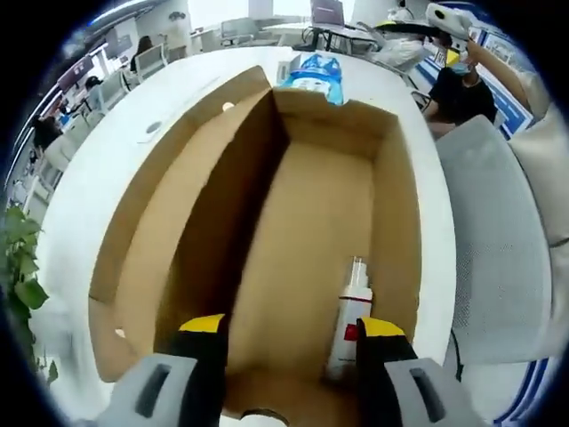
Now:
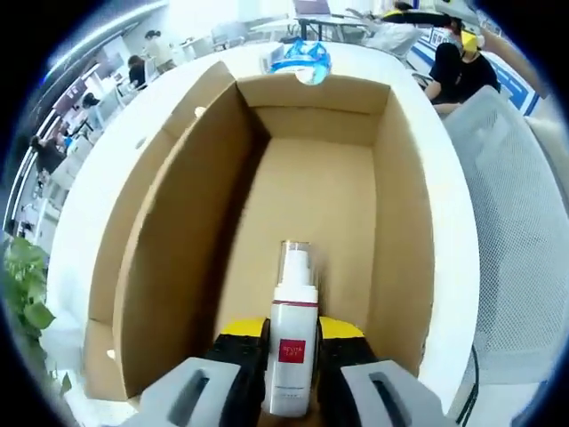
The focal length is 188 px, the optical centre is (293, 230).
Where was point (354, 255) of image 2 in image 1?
[355, 246]
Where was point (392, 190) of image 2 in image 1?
[389, 199]
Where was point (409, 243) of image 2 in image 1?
[402, 236]
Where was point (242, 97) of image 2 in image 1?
[274, 103]
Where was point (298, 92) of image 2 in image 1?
[322, 107]
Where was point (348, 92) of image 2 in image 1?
[363, 115]
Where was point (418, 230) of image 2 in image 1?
[409, 228]
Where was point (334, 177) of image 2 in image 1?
[342, 183]
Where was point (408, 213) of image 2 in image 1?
[402, 216]
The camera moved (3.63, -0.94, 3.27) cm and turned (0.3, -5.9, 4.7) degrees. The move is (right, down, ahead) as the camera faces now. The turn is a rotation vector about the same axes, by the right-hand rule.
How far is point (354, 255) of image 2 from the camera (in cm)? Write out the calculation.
Match in image 1: (355, 246)
Lens distortion: small
Corrected for the turn = (355, 246) rotated by (-0.3, 5.9, -4.7) degrees = (379, 242)
Shift in x = 379 - 354 = 25 px
Pixels from centre = 379 - 293 = 86 px
Depth = (focal length × move right - pixels from centre × move ahead) / shift = (188 × 3.63 - 86 × 3.27) / 25 = (682.44 - 281.22) / 25 = 401.22 / 25 = 16.0 cm
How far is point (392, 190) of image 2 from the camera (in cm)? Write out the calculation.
Match in image 1: (389, 199)
Lens distortion: too large to triangulate
Depth by eye ≈ 12.9 cm
